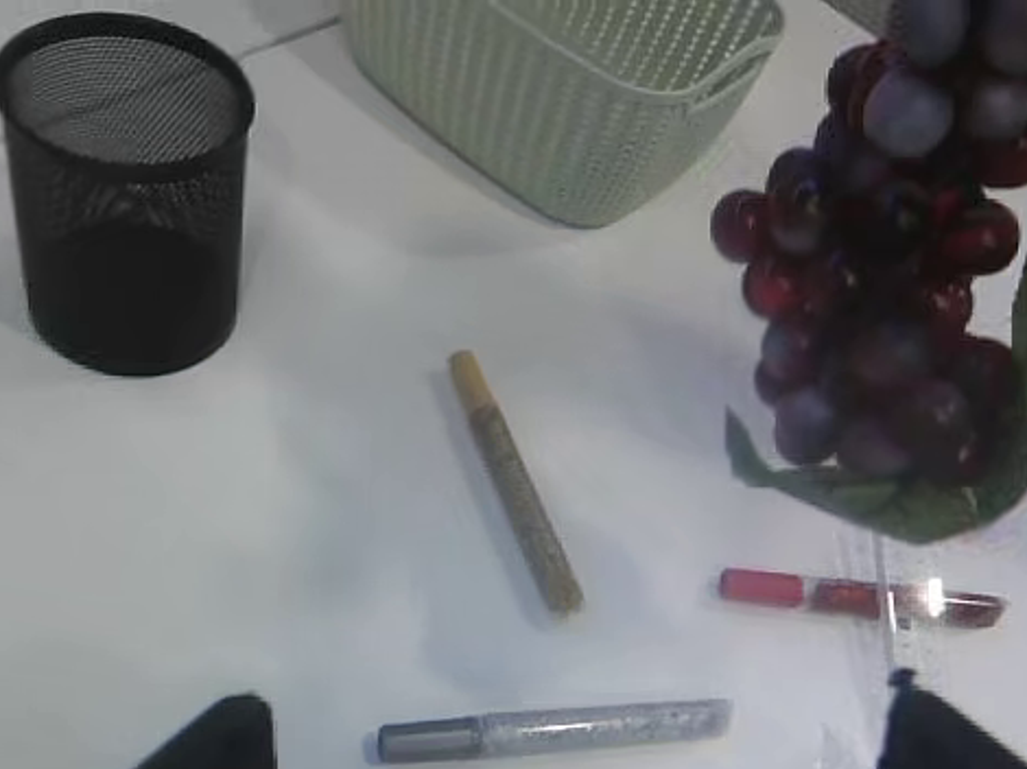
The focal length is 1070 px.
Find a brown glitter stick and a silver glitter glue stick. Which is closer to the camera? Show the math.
Brown glitter stick: at (492, 433), depth ≈ 44.2 cm
Silver glitter glue stick: at (497, 735), depth ≈ 36.7 cm
Compare the depths: 36.7 < 44.2
Closer: silver glitter glue stick
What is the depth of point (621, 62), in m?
0.612
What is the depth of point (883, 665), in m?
0.443
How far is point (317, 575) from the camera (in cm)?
39.6
